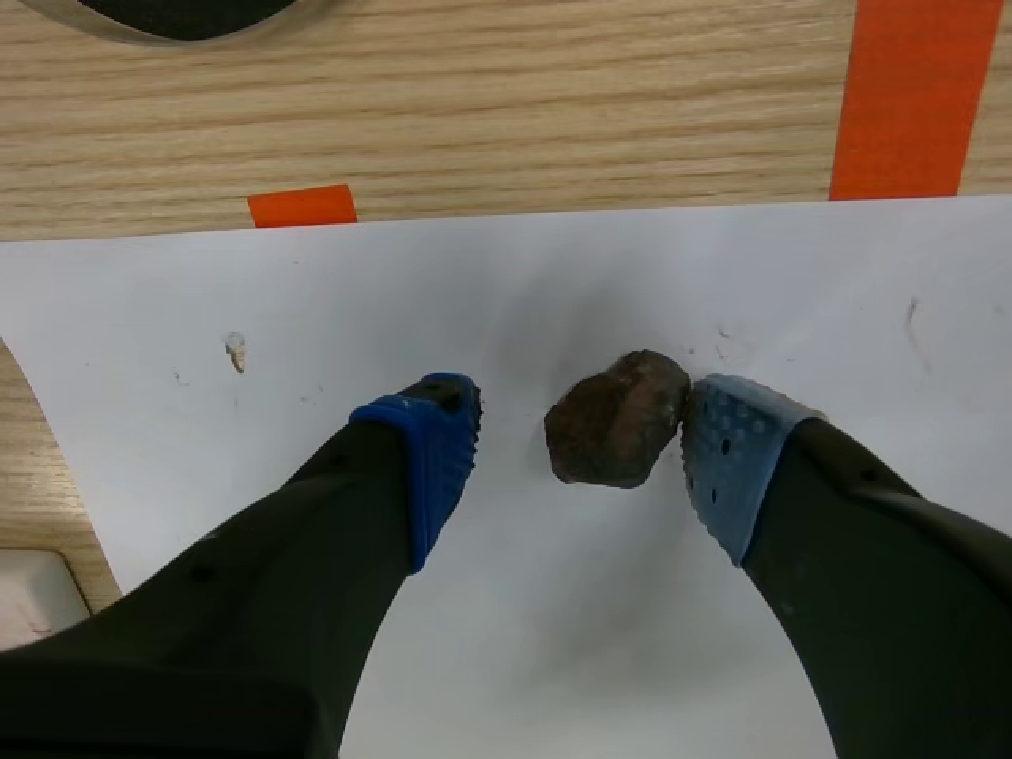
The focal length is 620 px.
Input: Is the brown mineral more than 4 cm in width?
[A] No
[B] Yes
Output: A
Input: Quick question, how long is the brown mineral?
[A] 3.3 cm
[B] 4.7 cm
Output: A
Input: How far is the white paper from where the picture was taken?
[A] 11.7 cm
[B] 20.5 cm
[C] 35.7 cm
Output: A
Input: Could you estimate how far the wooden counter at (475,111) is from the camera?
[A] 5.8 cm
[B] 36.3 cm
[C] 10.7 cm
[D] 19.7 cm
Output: C
